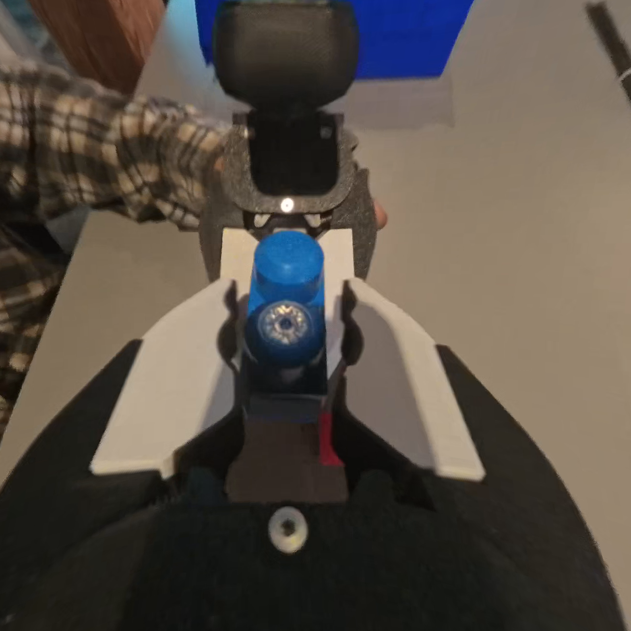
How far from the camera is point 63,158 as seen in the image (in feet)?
0.948

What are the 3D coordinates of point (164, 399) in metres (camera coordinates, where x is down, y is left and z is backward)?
(0.019, 0.035, -0.072)

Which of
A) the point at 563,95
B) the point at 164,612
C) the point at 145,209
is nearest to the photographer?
the point at 164,612

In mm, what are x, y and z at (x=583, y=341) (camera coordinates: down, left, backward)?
(19, -211, -278)

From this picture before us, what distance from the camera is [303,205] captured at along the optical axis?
173 mm

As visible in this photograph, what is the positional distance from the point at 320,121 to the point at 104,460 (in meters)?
0.176

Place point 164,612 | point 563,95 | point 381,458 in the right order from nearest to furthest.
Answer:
point 164,612, point 381,458, point 563,95

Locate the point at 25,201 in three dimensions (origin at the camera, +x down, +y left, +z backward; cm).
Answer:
(-12.4, 31.3, -31.9)

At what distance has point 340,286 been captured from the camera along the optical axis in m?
0.184

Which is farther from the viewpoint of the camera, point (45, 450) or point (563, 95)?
point (563, 95)

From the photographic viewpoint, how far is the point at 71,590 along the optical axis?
4.2 centimetres

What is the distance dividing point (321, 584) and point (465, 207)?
13.67 inches

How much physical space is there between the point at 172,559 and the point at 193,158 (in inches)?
11.06

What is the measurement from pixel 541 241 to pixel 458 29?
23.9 centimetres

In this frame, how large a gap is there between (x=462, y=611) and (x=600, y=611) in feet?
0.071

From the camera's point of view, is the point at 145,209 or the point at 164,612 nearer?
the point at 164,612

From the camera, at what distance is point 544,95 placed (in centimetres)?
37.6

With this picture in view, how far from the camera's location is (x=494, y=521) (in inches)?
2.29

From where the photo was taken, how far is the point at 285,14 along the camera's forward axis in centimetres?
8.7

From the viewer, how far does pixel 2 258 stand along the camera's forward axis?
28.5cm

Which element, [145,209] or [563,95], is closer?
[145,209]

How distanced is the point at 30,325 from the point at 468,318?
17.04 inches

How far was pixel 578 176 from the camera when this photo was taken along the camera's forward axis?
0.335 meters
